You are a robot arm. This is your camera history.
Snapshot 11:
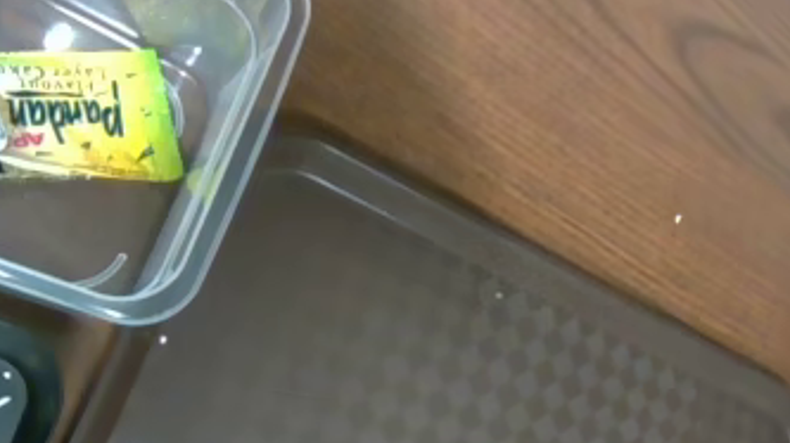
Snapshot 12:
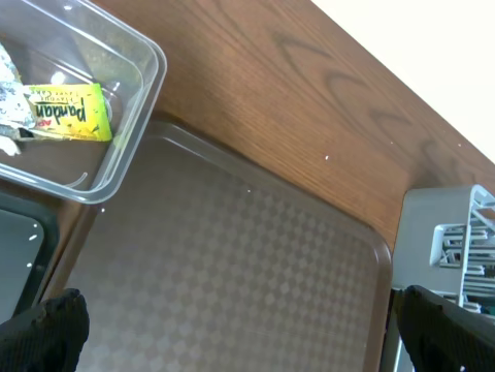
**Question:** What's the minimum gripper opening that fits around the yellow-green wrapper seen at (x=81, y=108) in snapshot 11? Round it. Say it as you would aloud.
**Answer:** six centimetres

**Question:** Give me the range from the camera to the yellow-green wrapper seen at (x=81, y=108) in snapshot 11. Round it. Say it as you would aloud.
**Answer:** thirty centimetres

